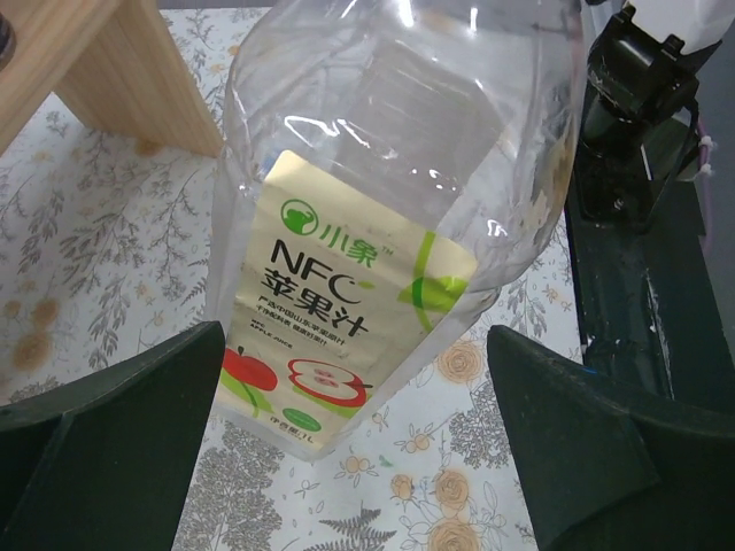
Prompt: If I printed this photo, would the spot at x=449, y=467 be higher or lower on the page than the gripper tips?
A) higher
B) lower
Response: B)

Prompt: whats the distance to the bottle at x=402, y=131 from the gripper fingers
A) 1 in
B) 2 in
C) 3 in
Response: C)

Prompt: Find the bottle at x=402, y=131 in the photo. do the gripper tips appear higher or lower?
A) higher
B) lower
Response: B)

